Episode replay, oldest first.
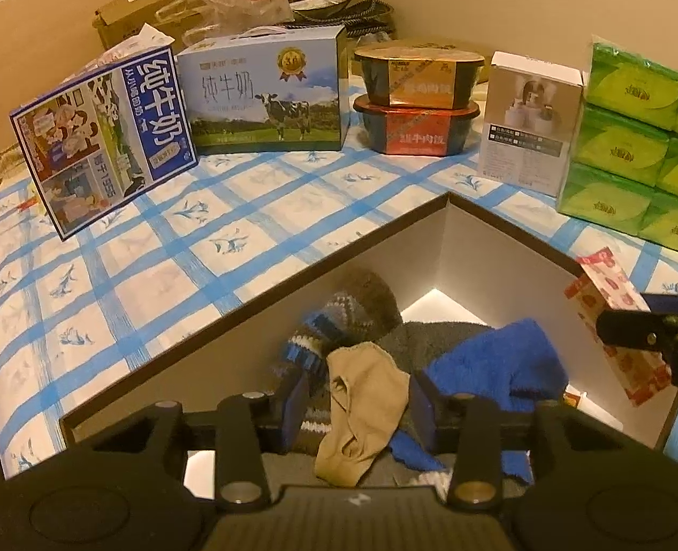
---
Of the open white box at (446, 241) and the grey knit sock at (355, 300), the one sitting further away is the open white box.
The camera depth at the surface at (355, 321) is 28cm.
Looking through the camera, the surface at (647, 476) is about 5cm away.
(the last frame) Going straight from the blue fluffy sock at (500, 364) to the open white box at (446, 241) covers 13cm.
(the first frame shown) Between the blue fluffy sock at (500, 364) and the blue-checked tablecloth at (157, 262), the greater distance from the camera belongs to the blue-checked tablecloth.
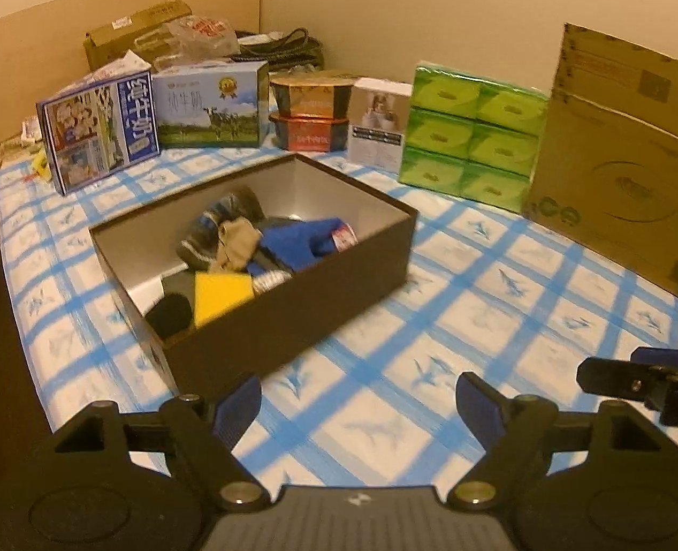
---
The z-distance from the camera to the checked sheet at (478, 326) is 50cm.
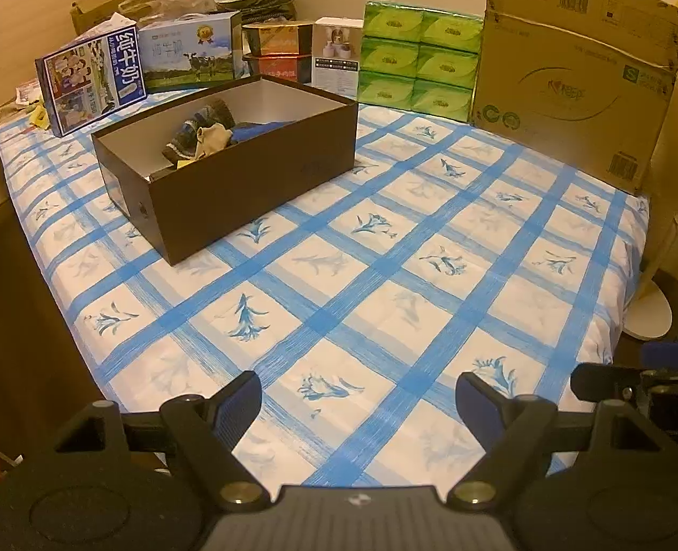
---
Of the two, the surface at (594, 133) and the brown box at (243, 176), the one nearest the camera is the brown box at (243, 176).
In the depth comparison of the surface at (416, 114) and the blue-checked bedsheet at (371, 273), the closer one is the blue-checked bedsheet at (371, 273).
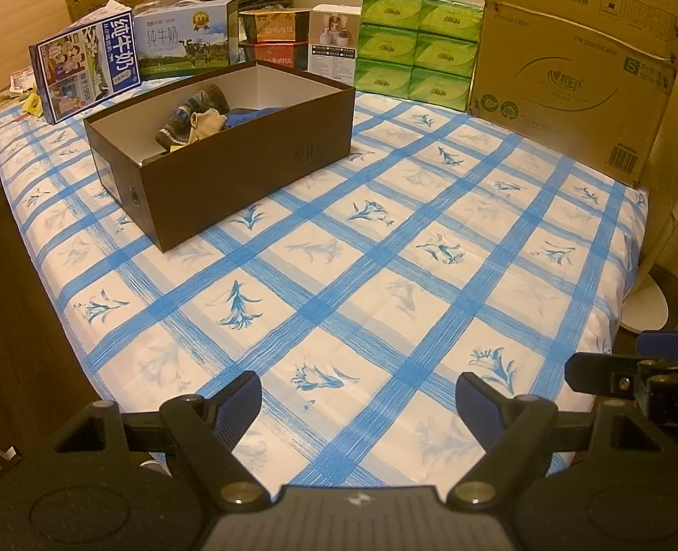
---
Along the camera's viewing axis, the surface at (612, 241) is 50cm out.
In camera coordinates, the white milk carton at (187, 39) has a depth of 88cm.
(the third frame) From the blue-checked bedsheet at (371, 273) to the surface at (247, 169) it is 20cm.
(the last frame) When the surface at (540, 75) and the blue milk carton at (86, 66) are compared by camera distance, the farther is the blue milk carton at (86, 66).
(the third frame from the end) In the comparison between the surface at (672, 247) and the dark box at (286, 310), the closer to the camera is the dark box at (286, 310).
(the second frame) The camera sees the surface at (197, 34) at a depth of 117cm.
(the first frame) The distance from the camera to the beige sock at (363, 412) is 26cm.
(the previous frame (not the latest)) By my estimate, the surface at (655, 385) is 12cm from the camera.
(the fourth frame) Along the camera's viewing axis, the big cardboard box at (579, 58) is 56cm out.
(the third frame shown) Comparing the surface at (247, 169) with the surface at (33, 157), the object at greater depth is the surface at (33, 157).
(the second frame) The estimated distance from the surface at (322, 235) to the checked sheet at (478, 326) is 25cm.
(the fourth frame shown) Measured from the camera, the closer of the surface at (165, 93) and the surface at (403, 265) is the surface at (403, 265).
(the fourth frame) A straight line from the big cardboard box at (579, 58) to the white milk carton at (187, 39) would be 94cm long.
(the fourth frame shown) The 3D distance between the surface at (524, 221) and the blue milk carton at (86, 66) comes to 104cm.
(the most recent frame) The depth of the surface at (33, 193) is 55cm.
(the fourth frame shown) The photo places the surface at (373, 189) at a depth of 56cm.
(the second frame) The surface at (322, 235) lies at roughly 56cm from the camera.
